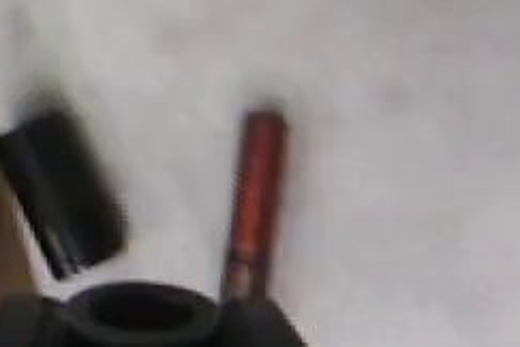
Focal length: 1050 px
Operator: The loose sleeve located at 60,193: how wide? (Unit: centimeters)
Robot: 1.9 cm
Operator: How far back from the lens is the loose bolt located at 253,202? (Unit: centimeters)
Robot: 20.9 cm
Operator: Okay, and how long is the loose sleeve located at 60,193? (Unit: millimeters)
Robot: 34 mm
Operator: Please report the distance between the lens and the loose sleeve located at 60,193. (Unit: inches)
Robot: 8.8 in
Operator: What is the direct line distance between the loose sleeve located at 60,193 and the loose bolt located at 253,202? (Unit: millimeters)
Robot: 42 mm
